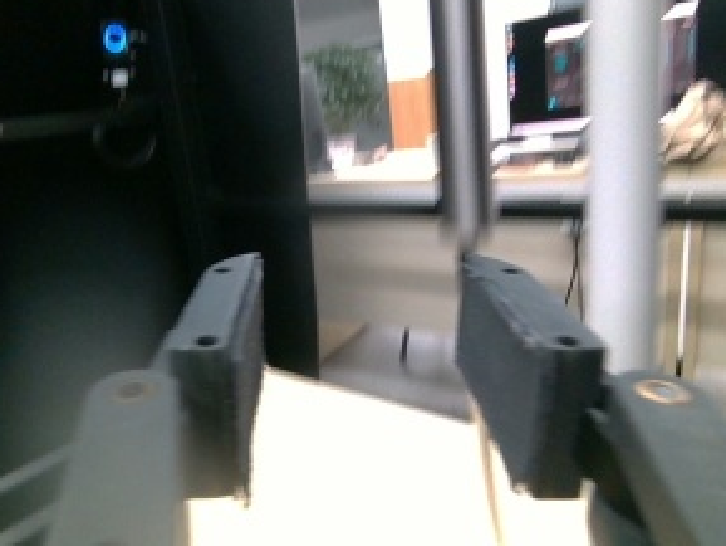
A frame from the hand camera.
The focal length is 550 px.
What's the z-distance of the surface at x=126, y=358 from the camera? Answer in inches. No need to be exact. 60 in
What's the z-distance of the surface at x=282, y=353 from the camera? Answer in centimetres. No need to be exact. 155 cm
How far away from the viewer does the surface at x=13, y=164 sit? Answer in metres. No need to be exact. 1.21 m
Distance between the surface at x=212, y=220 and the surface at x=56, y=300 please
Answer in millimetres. 464 mm
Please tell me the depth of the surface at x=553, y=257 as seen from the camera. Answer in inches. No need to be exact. 57 in
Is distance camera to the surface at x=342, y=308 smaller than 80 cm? no
